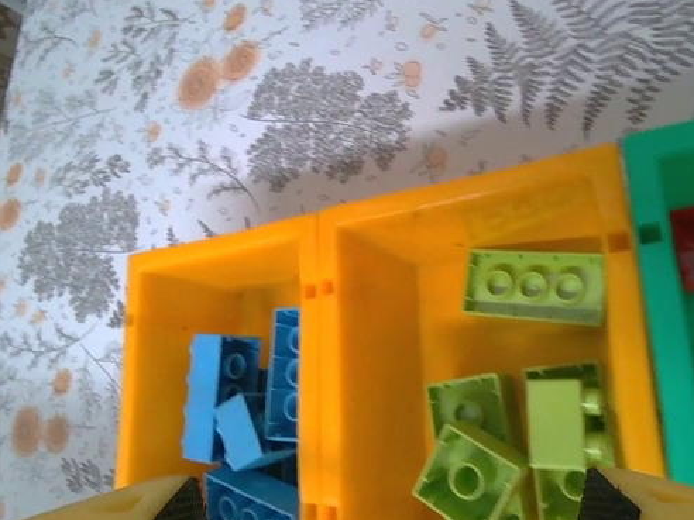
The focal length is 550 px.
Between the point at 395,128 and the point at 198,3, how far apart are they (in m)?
0.225

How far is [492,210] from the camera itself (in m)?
0.211

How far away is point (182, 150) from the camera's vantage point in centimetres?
41.8

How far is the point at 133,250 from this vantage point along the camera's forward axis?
0.424 m

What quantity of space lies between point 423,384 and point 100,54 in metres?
0.418

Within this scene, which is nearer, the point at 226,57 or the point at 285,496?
the point at 285,496

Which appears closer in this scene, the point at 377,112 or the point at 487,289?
the point at 487,289

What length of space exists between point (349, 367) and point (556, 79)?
17.9 cm

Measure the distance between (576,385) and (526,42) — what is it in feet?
0.619

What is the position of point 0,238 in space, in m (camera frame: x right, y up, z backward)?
(-0.319, 0.019, -0.529)

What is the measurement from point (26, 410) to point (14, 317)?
0.085 metres

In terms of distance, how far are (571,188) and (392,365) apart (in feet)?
0.375

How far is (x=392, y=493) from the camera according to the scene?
237mm

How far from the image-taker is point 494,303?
0.835ft

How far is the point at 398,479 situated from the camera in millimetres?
243

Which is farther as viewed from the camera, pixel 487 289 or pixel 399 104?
pixel 399 104

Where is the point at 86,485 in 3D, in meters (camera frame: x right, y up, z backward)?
(-0.186, -0.162, -0.398)

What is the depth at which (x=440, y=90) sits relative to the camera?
0.311 metres

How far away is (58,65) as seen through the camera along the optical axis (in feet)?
1.762

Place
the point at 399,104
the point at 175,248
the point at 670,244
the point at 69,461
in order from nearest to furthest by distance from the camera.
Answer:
1. the point at 670,244
2. the point at 175,248
3. the point at 399,104
4. the point at 69,461

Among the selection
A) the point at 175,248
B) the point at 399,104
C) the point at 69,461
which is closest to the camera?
the point at 175,248

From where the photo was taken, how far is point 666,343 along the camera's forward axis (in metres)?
0.156

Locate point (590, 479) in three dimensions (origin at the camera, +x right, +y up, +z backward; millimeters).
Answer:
(40, -36, -86)
